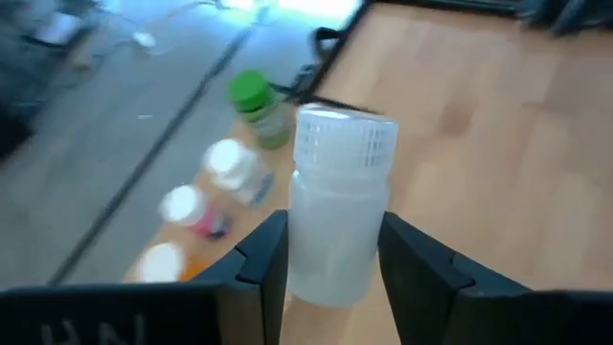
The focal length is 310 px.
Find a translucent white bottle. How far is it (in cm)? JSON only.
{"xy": [346, 138], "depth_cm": 9.2}
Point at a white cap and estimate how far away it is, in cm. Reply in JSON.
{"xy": [163, 260], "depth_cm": 28.9}
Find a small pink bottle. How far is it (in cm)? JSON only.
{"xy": [188, 211], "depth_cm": 29.8}
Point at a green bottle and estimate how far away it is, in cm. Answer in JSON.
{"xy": [252, 94], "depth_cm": 32.9}
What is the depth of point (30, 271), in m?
1.49
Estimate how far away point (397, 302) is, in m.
0.09
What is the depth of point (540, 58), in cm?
55.7
